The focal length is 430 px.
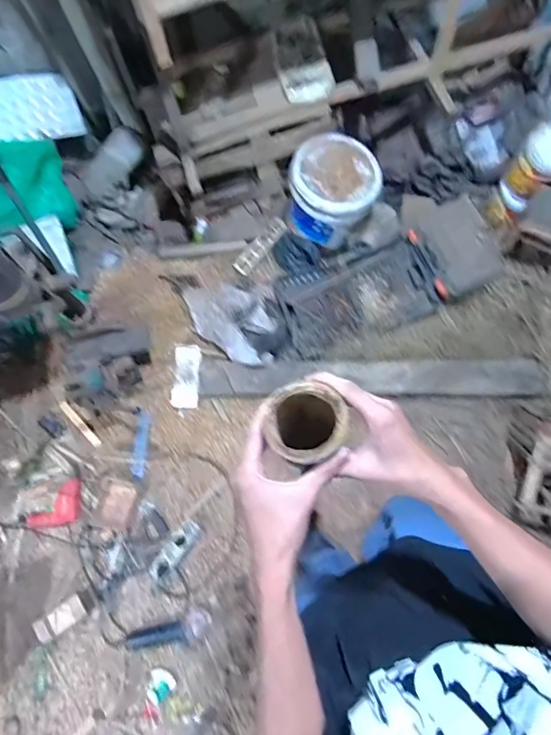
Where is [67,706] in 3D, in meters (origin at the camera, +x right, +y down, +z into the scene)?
(-0.626, 1.023, 1.293)

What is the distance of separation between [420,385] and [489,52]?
4.801 ft

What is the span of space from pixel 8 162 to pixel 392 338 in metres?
1.459

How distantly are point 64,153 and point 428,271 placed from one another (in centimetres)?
150.6

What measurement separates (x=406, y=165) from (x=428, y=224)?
34.4 centimetres

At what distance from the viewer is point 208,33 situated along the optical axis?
1581mm

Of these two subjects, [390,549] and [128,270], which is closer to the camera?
[390,549]

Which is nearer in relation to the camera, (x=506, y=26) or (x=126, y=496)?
(x=126, y=496)

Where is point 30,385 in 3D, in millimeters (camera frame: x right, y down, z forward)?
(-900, 67, 1573)

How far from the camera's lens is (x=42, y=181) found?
4.961 feet

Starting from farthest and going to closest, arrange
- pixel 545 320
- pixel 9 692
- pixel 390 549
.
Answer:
1. pixel 545 320
2. pixel 9 692
3. pixel 390 549

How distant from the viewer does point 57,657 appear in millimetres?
1329

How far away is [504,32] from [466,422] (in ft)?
5.060

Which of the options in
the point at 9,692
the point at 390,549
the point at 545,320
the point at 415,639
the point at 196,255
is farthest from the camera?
the point at 196,255

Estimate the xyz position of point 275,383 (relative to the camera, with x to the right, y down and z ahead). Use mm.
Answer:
(-1, 57, 1494)

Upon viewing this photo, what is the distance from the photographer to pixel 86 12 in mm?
1261

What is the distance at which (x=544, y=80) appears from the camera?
5.725 feet

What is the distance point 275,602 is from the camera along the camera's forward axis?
0.376m

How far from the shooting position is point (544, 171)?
4.902 feet

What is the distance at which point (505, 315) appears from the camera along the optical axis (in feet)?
5.333

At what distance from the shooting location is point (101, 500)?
1.471 meters

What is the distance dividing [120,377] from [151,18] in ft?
3.236

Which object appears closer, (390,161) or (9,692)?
(9,692)
